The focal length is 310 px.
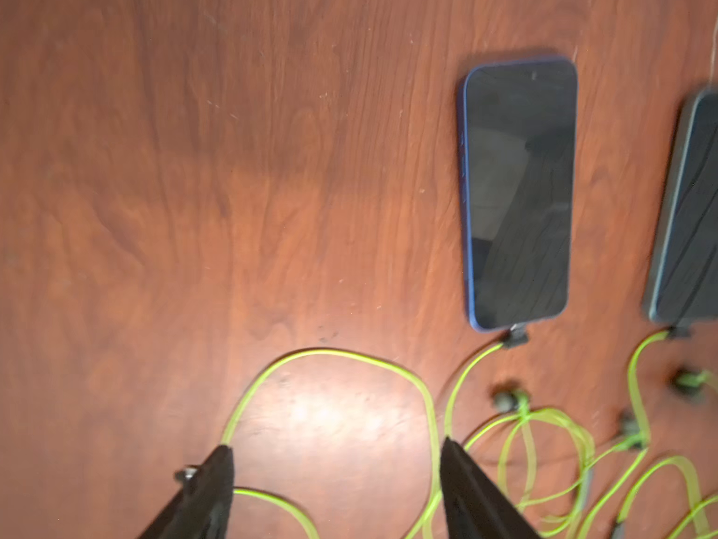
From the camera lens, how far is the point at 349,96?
175 millimetres

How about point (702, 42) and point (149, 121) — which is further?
point (702, 42)

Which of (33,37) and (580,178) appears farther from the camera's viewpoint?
(580,178)

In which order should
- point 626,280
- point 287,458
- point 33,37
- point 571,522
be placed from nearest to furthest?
point 33,37, point 287,458, point 626,280, point 571,522

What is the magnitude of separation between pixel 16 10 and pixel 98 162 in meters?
0.068

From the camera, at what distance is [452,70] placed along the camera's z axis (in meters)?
0.186

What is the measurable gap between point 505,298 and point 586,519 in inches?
8.10

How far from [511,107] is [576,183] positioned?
69 millimetres

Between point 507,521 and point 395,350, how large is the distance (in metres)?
0.142

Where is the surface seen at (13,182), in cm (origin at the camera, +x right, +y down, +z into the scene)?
(-17.3, -4.1, 14.6)

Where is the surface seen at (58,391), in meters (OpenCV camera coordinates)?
(-0.170, 0.064, 0.166)

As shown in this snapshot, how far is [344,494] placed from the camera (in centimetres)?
21.6

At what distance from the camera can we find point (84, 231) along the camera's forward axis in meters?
0.157

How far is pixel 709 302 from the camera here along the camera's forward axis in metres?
0.252

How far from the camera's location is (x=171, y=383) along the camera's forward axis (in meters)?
0.179

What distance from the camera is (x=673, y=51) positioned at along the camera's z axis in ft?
0.709

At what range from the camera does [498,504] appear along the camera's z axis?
7.0 cm

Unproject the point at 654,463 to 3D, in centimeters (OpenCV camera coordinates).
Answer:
(24.5, 15.0, 27.4)

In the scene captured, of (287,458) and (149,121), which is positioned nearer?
(149,121)

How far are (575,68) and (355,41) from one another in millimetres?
135

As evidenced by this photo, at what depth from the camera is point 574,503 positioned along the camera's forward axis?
26.2 centimetres

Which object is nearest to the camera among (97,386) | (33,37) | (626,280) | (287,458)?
(33,37)

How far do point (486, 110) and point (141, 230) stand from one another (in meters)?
0.205
